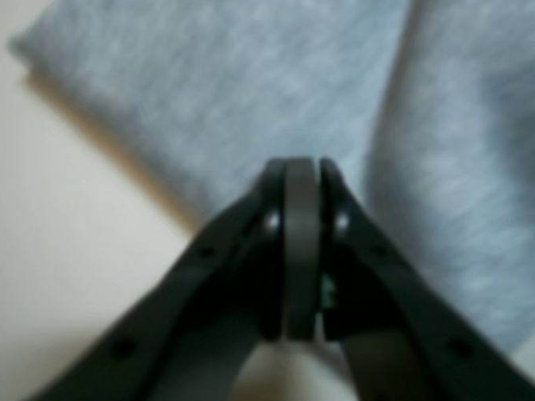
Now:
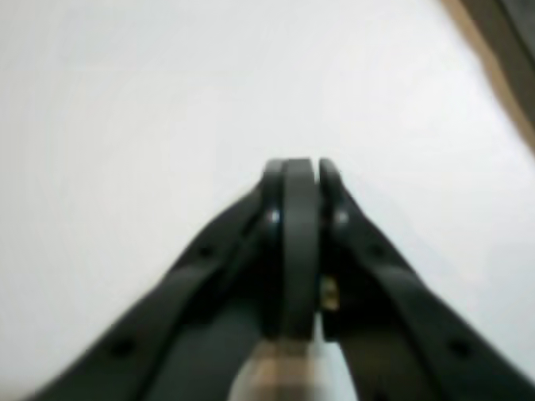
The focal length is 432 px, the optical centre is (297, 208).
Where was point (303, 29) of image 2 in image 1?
[85, 234]
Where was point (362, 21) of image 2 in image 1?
[126, 222]
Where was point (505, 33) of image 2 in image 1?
hidden
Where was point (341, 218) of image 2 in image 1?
on the gripper
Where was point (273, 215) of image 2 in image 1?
on the gripper
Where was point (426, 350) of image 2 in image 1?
on the gripper
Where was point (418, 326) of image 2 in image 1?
on the gripper
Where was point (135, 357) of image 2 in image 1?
on the gripper
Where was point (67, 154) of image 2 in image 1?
out of view
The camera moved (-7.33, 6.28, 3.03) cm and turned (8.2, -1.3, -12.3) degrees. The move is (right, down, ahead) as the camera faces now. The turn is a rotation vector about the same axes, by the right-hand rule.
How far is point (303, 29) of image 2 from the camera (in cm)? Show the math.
Match in image 1: (85, 234)
Lens distortion: small
Without the rotation = (85, 234) rotated by (-8.2, 1.3, 12.3) degrees = (87, 251)
Parallax in y = 251 - 29 = 222 px
Pixels from centre = 251 - 208 = 43 px
Depth = (focal length * move down - pixels from centre * move ahead) / parallax = (432 * 6.28 - 43 * 3.03) / 222 = (2712.96 - 130.29) / 222 = 2582.67 / 222 = 11.6 cm
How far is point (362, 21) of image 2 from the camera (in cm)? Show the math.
Match in image 1: (126, 222)
Lens distortion: small
Without the rotation = (126, 222) rotated by (-8.2, 1.3, 12.3) degrees = (130, 248)
Parallax in x = 130 - 362 = -232 px
Pixels from centre = 130 - 297 = -167 px
Depth = (focal length * move right - pixels from centre * move ahead) / parallax = (432 * (-7.33) - (-167) * 3.03) / (-232) = (-3166.56 - (-506.01)) / (-232) = -2660.55 / (-232) = 11.5 cm
